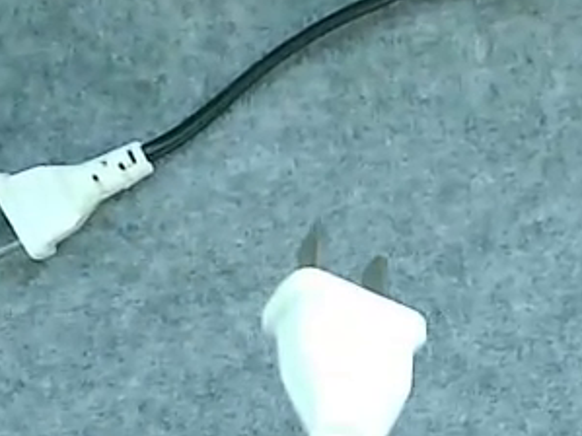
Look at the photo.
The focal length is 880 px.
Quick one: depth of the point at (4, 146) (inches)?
Around 9.6 inches.
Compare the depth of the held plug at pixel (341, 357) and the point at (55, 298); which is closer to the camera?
The held plug at pixel (341, 357).
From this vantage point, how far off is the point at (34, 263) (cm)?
Around 24.5 centimetres.
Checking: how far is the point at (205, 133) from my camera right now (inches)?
Around 9.5 inches.
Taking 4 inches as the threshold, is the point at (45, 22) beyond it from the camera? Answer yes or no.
Yes.
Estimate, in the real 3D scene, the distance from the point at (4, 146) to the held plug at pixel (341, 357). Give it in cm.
Around 14.4 centimetres.
